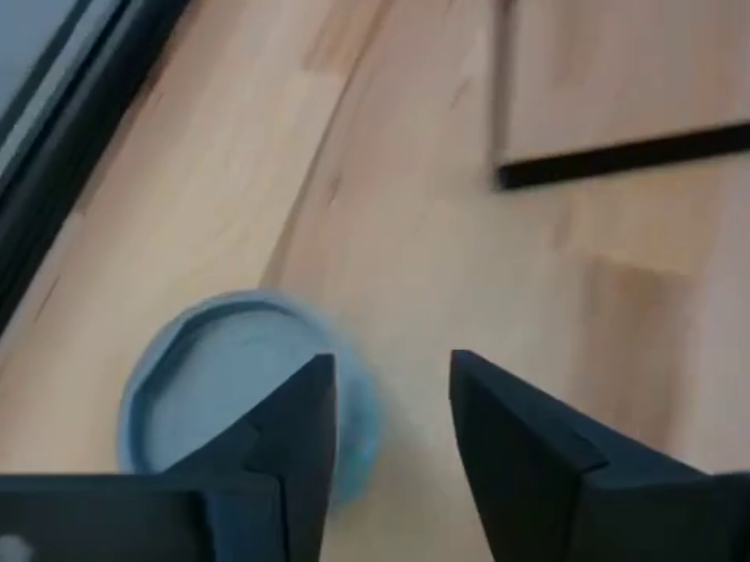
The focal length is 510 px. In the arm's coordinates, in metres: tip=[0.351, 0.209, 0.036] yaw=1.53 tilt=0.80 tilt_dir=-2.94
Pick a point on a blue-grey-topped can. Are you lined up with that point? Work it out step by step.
Blue-grey-topped can: pixel (222, 397)
Going straight down, the gripper lands at: (416, 411)
Offset right in the picture ≈ -0.050 m
Offset up in the picture ≈ 0.002 m
Picture right, in the arm's axes = (cos(yaw), sin(yaw)) = (cos(1.53), sin(1.53)) = (0.041, 0.999)
Picture up, in the arm's axes = (-sin(yaw), cos(yaw)) = (-0.999, 0.041)
Move = offset right * picture right + offset up * picture up = -0.050 * (0.041, 0.999) + 0.002 * (-0.999, 0.041) = (-0.004, -0.050) m
Target = tip + move = (0.351, 0.209) + (-0.004, -0.050) = (0.347, 0.159) m
Length of the move = sqrt((-0.004)^2 + (-0.050)^2) = 0.050 m
Lined up (within 0.02 m)? 0.050 >= 0.02, so no
